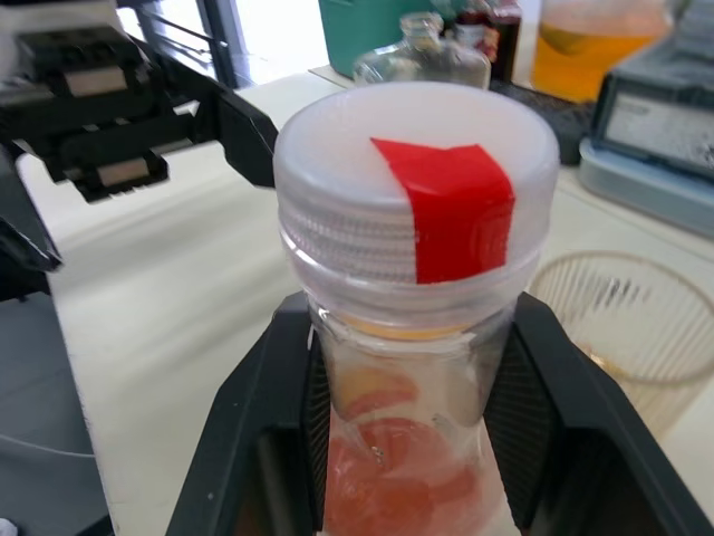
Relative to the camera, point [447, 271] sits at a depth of 0.055 m.
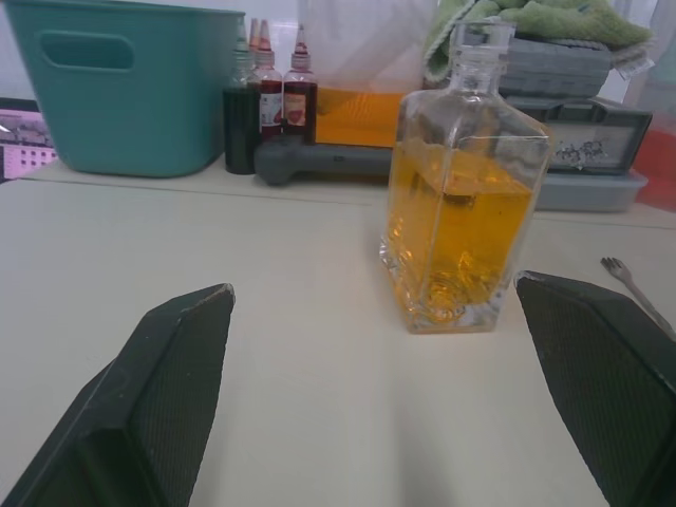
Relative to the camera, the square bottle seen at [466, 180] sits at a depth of 0.196 m.
